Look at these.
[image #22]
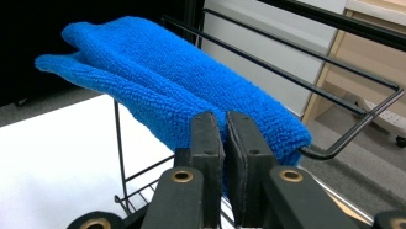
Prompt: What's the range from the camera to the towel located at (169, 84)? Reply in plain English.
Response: 13.6 cm.

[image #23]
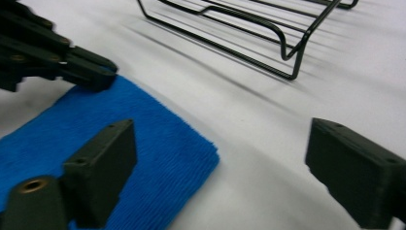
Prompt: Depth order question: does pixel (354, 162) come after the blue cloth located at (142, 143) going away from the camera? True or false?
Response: False

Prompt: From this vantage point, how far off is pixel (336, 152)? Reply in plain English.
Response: Looks like 7.5 cm.

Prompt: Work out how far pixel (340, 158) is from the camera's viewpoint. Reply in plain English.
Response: The camera is 7.3 cm from pixel (340, 158).

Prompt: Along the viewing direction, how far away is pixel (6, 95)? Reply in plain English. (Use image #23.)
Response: Its depth is about 23.1 cm.

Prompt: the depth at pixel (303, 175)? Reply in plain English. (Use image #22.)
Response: I'd estimate 6.9 cm.

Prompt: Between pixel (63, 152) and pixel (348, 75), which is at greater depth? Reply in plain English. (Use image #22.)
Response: I'd go with pixel (348, 75).

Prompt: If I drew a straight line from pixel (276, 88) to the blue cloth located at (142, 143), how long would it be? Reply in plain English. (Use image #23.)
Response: 11.1 cm

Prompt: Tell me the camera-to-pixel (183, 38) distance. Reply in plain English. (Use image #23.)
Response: About 22.6 cm from the camera.

